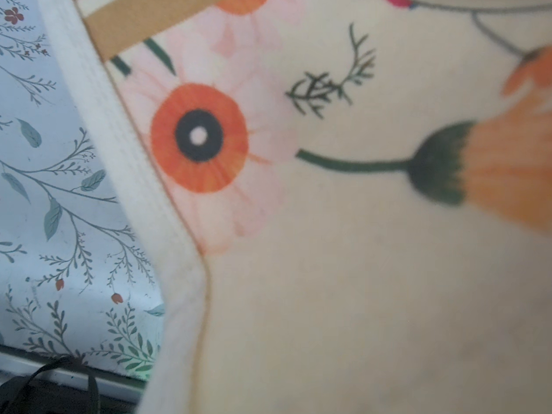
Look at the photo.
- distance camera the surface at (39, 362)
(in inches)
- 8.5 in.
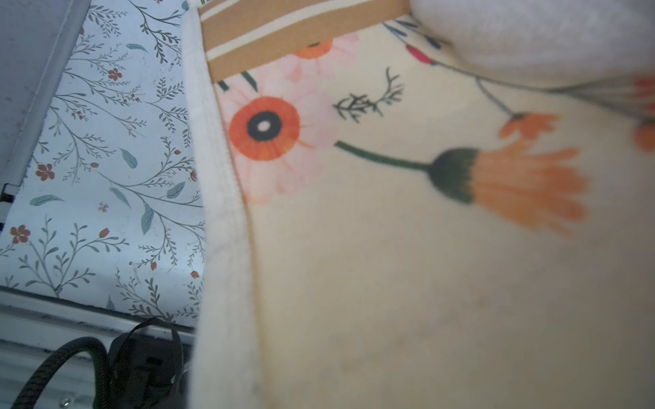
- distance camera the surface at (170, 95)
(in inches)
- 10.4 in.
